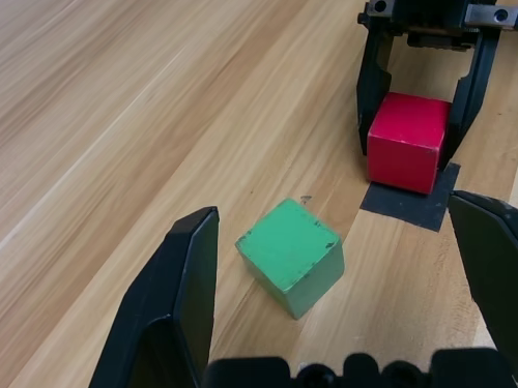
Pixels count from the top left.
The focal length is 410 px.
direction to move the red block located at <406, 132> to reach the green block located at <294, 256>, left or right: left
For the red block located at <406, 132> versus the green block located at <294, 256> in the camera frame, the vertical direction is up.
